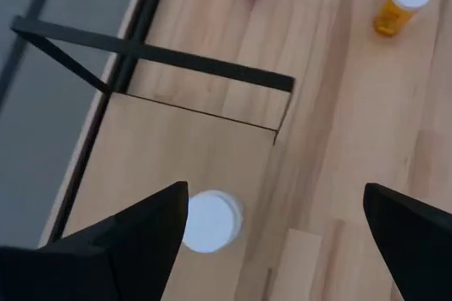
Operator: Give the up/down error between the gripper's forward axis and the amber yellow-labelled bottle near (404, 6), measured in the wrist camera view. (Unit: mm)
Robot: 102 up
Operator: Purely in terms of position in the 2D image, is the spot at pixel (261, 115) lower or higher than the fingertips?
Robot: higher
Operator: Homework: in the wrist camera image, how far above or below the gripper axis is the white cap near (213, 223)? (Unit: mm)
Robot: 66 down
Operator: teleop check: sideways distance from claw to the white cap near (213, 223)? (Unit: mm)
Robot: 42 left
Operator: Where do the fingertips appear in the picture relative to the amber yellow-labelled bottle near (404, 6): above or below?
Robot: below
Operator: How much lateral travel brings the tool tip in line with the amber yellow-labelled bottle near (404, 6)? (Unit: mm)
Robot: 161 right
